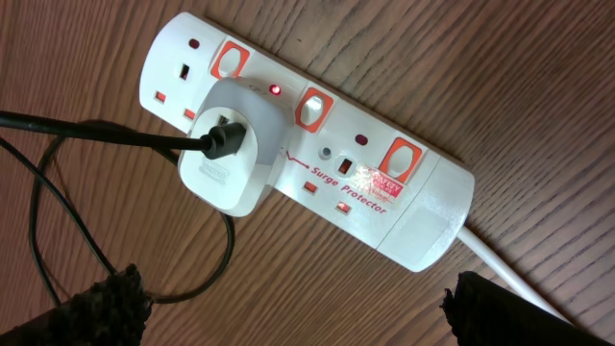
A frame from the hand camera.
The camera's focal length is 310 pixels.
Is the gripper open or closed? The gripper is open.
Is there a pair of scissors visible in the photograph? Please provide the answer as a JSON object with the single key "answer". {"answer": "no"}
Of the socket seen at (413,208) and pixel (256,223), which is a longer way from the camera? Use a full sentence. Comparing the socket seen at (413,208) with pixel (256,223), the object at greater depth is pixel (256,223).
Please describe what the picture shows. The picture shows a white surge protector with red-framed switches lying on a brown wood-grain surface, with a pale adapter plugged into it and a black cable connected to the adapter.
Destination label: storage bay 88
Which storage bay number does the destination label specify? The destination label specifies storage bay 88.
